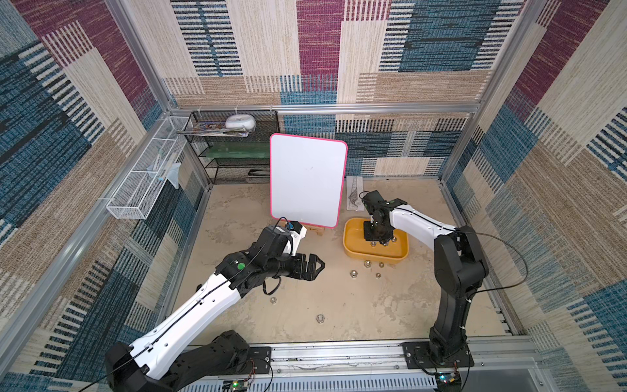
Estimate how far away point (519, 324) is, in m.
0.83
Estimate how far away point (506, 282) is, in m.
0.87
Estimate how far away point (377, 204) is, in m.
0.79
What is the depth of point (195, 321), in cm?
43.4
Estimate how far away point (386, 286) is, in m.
0.89
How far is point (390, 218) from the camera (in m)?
0.69
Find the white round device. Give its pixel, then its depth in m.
(245, 122), 0.903 m
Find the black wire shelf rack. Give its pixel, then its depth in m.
(233, 145), 1.084 m
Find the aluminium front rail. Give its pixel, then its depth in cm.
(517, 364), 73.9 cm
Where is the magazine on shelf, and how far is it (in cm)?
(211, 129), 93.3 cm
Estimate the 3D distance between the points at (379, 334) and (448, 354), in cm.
20.3
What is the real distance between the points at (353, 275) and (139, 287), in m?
0.71
